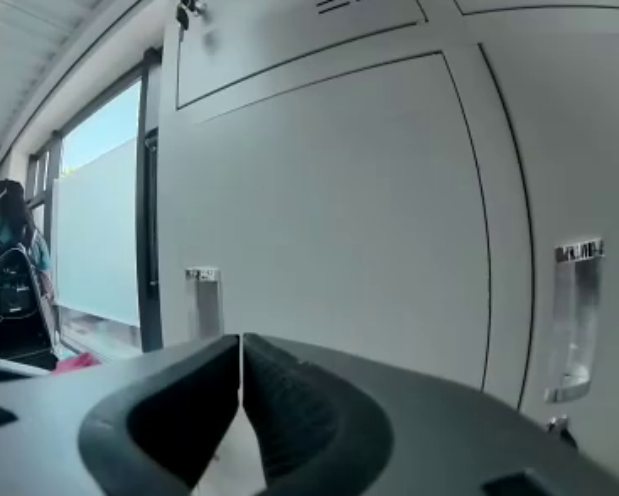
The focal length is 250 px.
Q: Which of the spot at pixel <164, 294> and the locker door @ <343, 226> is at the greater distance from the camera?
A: spot at pixel <164, 294>
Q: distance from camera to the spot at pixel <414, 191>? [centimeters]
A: 17.2
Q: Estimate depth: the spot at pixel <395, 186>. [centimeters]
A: 17.6
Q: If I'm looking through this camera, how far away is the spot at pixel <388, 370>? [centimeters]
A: 8.7
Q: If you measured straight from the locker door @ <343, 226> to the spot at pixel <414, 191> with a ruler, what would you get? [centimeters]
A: 5.4
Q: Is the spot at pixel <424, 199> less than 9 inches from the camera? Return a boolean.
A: True
